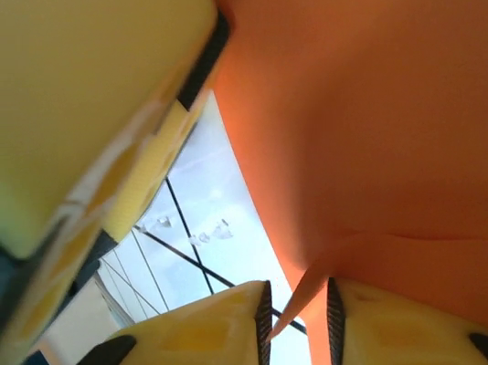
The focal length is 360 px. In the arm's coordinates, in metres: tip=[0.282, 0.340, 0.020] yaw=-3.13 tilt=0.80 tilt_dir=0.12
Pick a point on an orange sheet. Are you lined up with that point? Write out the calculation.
Orange sheet: at (400, 91)
Where the gripper would land if it went straight down: (305, 293)
Offset right in the picture ≈ 0.017 m
Offset up in the picture ≈ 0.057 m
Picture right, in the arm's axes = (cos(yaw), sin(yaw)) = (cos(-3.13), sin(-3.13)) = (-1.000, -0.012)
Picture up, in the arm's axes = (-sin(yaw), cos(yaw)) = (0.012, -1.000)
Move = offset right · picture right + offset up · picture up = 0.017 · (-1.000, -0.012) + 0.057 · (0.012, -1.000) = (-0.016, -0.057) m
New position = tip + move = (0.282, 0.340) + (-0.016, -0.057) = (0.266, 0.283) m
Distance to move = √((-0.016)² + (-0.057)²) = 0.059 m
Lined up (within 0.02 m)? 0.059 ≥ 0.02, so no
